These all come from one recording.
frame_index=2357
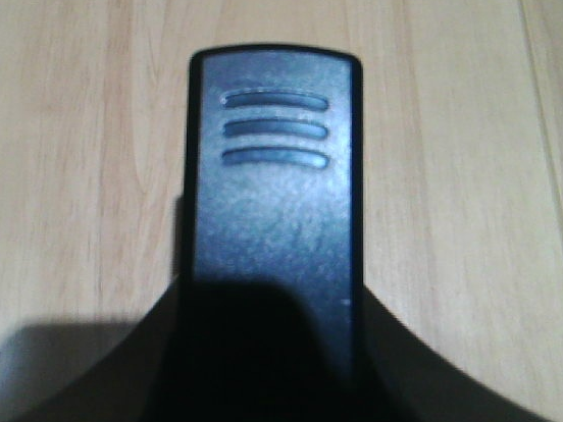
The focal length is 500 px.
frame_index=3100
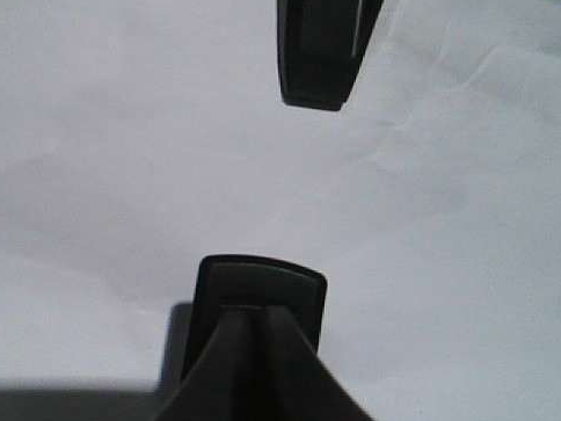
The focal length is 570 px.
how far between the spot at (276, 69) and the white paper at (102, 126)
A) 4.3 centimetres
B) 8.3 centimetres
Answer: B
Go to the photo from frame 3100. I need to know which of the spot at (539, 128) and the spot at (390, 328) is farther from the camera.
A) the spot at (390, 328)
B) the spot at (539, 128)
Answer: B
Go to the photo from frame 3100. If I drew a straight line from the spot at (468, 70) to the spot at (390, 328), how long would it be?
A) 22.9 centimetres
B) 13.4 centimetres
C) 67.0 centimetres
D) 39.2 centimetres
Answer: B
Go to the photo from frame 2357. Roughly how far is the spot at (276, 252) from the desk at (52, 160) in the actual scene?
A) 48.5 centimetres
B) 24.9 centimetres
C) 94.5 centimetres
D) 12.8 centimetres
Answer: D
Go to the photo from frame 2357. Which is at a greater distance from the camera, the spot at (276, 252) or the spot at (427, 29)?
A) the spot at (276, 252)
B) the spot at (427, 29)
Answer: B
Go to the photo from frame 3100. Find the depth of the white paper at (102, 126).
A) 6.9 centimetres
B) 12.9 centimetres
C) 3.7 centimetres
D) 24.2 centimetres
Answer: D
